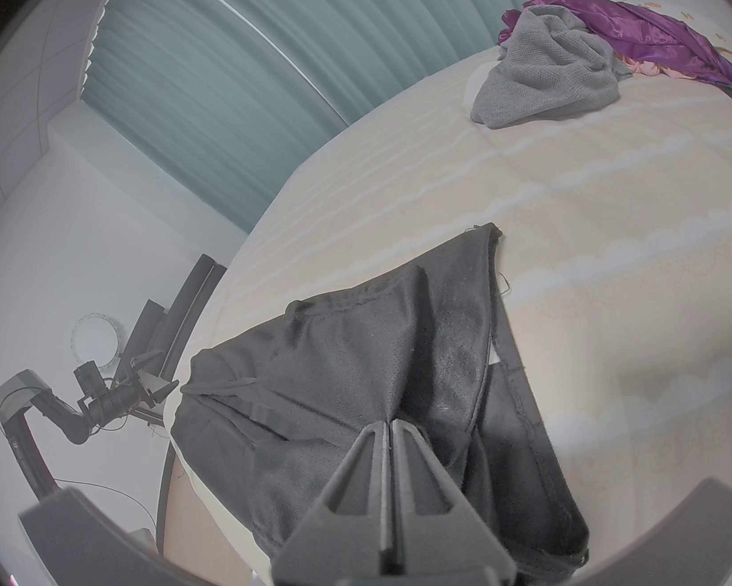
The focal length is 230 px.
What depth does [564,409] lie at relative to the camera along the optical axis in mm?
70

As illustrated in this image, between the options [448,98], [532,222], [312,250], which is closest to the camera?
[532,222]

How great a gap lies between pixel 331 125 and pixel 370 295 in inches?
62.81

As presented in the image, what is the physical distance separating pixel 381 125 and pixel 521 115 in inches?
19.62

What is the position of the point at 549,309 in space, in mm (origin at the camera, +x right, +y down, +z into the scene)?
(93, 8, 96)

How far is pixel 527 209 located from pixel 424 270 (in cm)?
8.6

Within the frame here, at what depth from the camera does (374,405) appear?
0.370 ft

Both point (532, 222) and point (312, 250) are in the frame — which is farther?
point (312, 250)

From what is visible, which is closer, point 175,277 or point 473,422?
point 473,422

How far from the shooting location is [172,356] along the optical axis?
1644 millimetres

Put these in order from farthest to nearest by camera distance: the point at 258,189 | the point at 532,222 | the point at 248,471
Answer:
the point at 258,189, the point at 248,471, the point at 532,222

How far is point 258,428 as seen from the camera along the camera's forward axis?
18.0cm

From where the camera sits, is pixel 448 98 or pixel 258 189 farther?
pixel 258 189

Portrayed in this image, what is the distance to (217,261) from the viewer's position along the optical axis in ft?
7.079

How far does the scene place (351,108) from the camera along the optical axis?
1.206 metres

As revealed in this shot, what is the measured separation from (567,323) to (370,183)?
12.69 inches

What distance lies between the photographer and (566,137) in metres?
0.138

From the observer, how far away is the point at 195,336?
0.678 m

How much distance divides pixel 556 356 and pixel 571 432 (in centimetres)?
3.5

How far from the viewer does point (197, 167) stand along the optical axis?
5.659 feet

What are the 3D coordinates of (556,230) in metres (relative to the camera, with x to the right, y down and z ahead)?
(0.116, -0.040, 0.112)

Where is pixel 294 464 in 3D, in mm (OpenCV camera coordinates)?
(-50, 114, 129)

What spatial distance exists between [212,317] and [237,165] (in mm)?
1683
